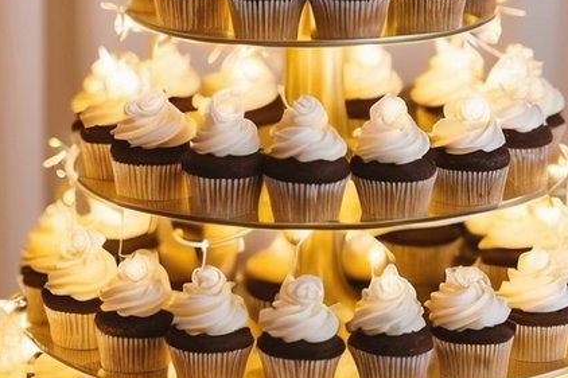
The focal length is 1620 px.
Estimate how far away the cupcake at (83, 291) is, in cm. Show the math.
Opposite edges: (92, 230), (61, 349)
Real size ≈ 16.8 cm
Size in pixels = √((92 − 61)² + (349 − 230)²) = 123 px
Distance from the camera = focal length × real size ÷ size in pixels = 1620 × 16.8 ÷ 123 = 221.3 cm
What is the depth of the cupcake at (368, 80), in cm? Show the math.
Opposite edges: (359, 46), (359, 123)
Real size ≈ 11.7 cm
Size in pixels = 123 − 46 = 77 px
Distance from the camera = focal length × real size ÷ size in pixels = 1620 × 11.7 ÷ 77 = 246.2 cm
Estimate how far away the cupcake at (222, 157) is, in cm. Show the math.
Opposite edges: (224, 94), (224, 221)
Real size ≈ 16.2 cm
Size in pixels = 221 − 94 = 127 px
Distance from the camera = focal length × real size ÷ size in pixels = 1620 × 16.2 ÷ 127 = 206.6 cm
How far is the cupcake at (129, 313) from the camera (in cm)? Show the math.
Opposite edges: (138, 250), (133, 377)
Real size ≈ 16.5 cm
Size in pixels = √((138 − 133)² + (377 − 250)²) = 127 px
Distance from the camera = focal length × real size ÷ size in pixels = 1620 × 16.5 ÷ 127 = 210.5 cm
